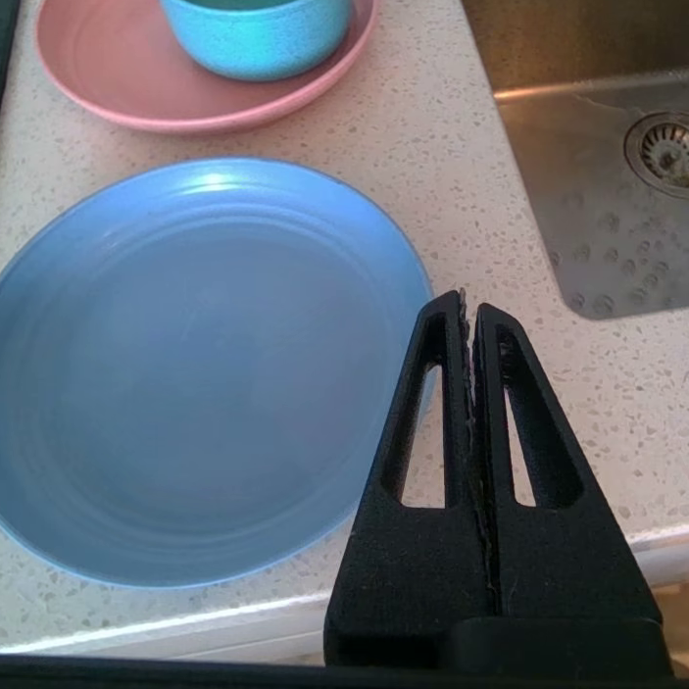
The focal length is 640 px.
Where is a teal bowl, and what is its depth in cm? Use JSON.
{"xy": [256, 28], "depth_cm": 33.6}
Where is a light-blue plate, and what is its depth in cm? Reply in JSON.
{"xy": [183, 365], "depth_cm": 29.5}
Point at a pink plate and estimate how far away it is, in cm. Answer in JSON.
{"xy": [114, 61], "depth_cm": 38.7}
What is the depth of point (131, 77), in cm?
38.3
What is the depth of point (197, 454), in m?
0.28
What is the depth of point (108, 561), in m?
0.24
